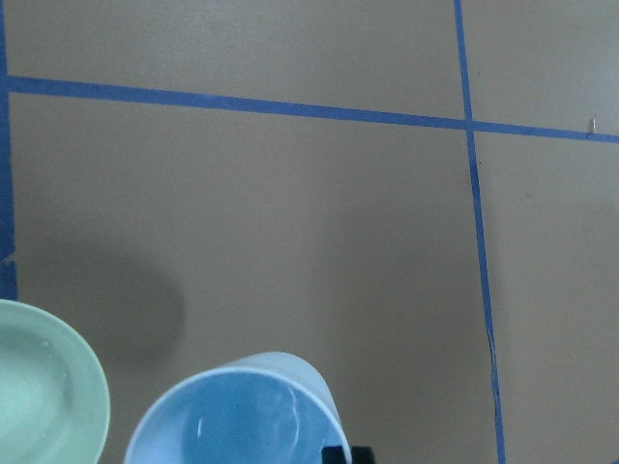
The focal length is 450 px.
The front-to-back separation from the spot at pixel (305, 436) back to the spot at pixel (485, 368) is 0.21m.
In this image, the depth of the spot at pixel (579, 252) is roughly 0.53m.
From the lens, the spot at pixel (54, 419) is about 0.26m away.
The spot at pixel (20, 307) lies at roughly 0.22m from the camera.
